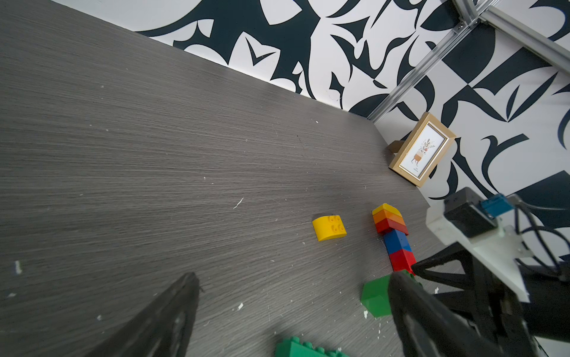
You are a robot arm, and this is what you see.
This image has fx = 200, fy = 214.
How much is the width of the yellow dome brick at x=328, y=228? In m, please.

around 0.035 m

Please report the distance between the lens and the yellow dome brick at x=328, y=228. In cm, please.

around 32.4 cm

